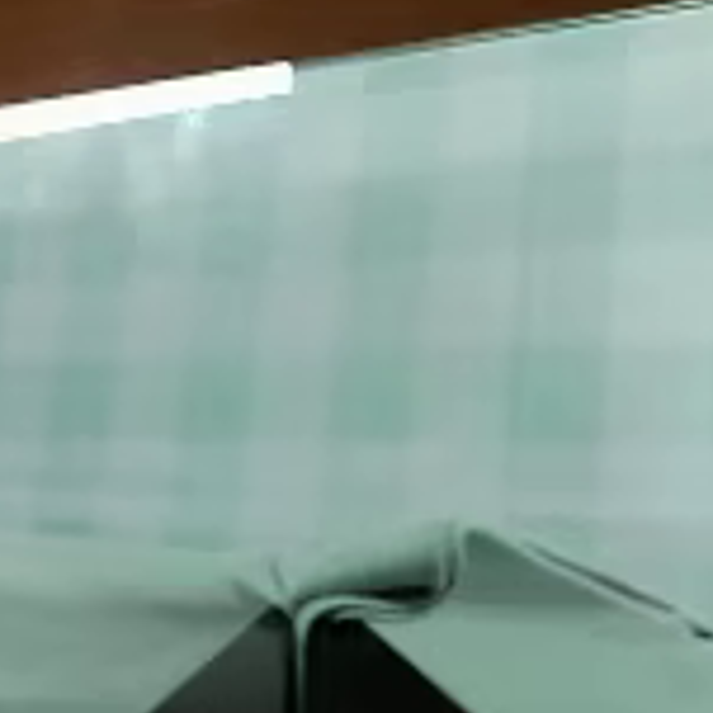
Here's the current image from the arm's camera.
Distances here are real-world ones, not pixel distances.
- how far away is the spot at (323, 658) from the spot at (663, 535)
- It comes to 26.1 cm.
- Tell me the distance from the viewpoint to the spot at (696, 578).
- Its depth is about 39.2 cm.
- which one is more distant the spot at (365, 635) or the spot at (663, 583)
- That would be the spot at (663, 583).
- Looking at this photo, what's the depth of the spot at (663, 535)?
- 40.0 cm or so.
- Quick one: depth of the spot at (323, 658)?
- That's 16.8 cm.
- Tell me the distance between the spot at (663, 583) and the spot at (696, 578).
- ~1.1 cm
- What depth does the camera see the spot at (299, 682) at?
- 18.0 cm, roughly.
